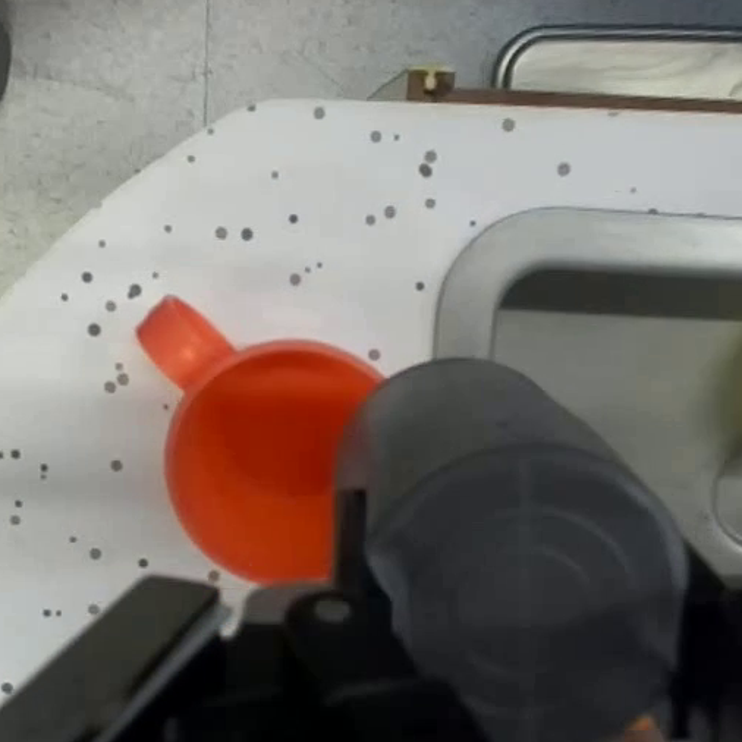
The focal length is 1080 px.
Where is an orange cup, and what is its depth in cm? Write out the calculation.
Location: (277, 395)
Opposite edges: (206, 554), (261, 343)
Size in pixels = sqrt((261 - 206)^2 + (554 - 343)^2) = 218 px
Real size: about 5.0 cm
Depth = focal length * real size / size in pixels = 1080 * 5.0 / 218 = 24.8 cm
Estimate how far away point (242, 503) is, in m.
0.241
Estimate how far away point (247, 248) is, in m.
0.270
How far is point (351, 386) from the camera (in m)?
0.238
